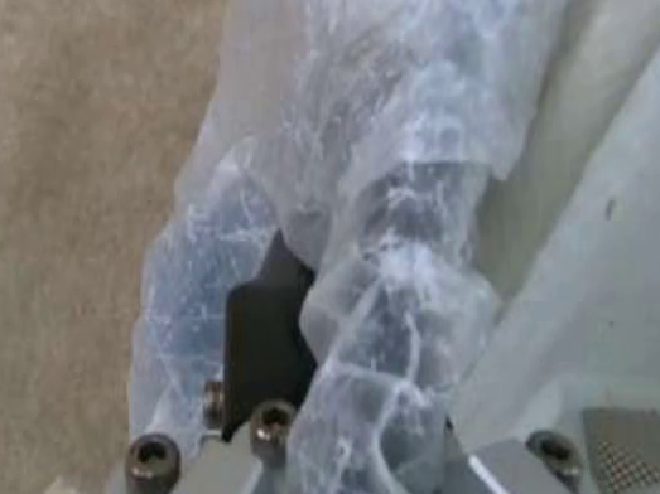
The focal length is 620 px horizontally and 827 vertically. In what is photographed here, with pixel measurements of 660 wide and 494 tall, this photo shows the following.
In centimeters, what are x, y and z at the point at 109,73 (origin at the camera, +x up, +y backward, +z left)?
(9.3, -42.6, 15.8)

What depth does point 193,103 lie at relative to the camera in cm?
42.5

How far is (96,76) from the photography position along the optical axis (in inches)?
16.71

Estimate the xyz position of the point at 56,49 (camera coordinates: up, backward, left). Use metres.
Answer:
(0.107, -0.425, 0.197)

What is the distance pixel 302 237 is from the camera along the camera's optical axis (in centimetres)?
13.7

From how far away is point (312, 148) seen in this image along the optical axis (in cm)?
13.3

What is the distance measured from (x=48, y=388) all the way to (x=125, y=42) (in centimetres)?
19.2

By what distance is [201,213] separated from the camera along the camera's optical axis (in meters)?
0.15

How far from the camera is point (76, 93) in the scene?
420 millimetres

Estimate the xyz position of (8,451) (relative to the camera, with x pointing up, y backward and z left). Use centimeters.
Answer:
(-9.6, -35.7, 20.0)

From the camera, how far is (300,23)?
0.452 ft

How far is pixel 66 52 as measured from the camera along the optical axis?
1.396ft

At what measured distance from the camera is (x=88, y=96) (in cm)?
42.1

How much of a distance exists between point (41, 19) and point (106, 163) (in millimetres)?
99
